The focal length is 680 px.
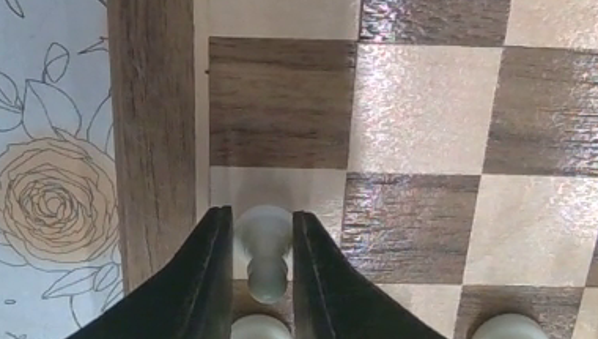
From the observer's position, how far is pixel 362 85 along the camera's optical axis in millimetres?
144

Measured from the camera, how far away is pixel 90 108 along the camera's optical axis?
17.1 centimetres

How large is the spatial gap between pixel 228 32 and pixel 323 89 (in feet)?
0.077

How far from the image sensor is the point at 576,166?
0.508 ft

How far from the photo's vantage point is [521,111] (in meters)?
0.148

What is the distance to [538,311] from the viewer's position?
6.79 inches

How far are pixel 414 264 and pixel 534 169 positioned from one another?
35 millimetres

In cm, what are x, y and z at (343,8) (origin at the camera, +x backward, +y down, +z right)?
(-13.7, -3.3, 0.9)

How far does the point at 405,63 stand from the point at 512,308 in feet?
0.232

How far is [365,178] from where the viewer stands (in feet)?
0.505

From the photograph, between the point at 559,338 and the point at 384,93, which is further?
the point at 559,338

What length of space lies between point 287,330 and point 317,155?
0.154 ft

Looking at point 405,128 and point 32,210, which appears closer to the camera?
point 405,128

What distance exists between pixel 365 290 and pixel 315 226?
0.033m

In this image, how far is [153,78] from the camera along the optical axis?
0.141 metres

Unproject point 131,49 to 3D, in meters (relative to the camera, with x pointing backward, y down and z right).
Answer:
(-0.138, -0.025, -0.035)

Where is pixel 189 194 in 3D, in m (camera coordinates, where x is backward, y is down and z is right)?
(-0.154, 0.006, -0.025)

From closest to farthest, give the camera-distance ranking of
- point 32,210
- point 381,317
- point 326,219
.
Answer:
1. point 381,317
2. point 326,219
3. point 32,210

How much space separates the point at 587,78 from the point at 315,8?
6.1cm

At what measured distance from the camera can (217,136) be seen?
14.8 centimetres

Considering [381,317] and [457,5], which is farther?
[457,5]

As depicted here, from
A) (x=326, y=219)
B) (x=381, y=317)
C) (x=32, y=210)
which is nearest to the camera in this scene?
(x=381, y=317)

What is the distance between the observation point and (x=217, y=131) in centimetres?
14.7
